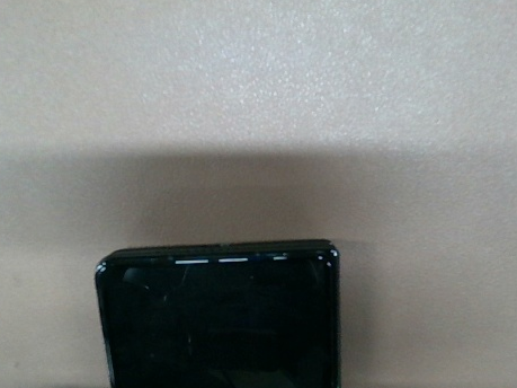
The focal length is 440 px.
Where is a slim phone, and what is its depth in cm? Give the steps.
Pixel: (222, 332)
Edge pixels: (110, 380), (339, 376)
Size in pixels = √((339 - 110)² + (380 - 376)²) = 229 px
Real size ≈ 7.0 cm
Distance from the camera = focal length · real size / size in pixels = 440 · 7.0 / 229 = 13.4 cm
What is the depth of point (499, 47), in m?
0.115
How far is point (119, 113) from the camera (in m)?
0.124
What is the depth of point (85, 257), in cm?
13.5
